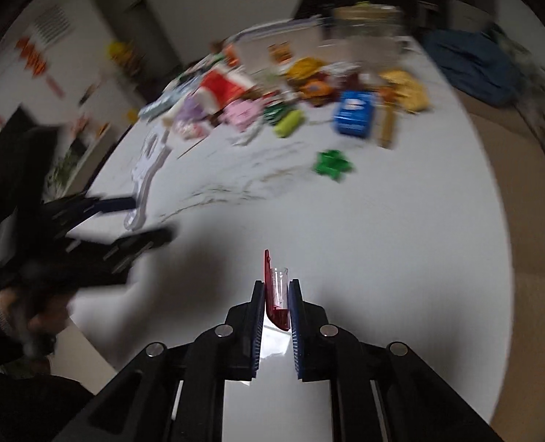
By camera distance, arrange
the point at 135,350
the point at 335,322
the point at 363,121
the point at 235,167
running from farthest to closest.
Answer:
the point at 235,167
the point at 363,121
the point at 135,350
the point at 335,322

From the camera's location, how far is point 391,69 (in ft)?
0.882

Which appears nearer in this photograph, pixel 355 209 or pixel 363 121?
pixel 355 209

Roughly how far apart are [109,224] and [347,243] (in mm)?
384

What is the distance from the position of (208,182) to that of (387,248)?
0.231m

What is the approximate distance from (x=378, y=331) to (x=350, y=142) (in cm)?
21.7

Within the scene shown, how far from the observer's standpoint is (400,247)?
7.14 inches

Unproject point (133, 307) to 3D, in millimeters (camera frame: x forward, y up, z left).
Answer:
(228, -105, 175)

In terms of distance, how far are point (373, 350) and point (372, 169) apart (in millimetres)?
211

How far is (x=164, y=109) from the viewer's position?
1.603 ft

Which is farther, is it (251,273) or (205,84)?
(205,84)

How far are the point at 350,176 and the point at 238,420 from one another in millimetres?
271

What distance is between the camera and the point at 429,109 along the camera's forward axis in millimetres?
260

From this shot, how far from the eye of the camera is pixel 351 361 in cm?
5.5

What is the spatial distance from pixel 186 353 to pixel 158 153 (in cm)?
38.8

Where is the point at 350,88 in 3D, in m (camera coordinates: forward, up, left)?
(0.291, 0.206, -0.117)

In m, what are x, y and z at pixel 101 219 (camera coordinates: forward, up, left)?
(0.346, 0.008, 0.331)

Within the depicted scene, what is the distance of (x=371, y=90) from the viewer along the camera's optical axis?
302mm

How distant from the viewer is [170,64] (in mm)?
3053

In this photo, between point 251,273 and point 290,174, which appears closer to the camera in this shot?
point 251,273

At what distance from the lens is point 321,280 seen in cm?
18.8

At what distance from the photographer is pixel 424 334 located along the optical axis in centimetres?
13.7

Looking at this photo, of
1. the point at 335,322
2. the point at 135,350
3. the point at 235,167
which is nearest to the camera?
the point at 335,322
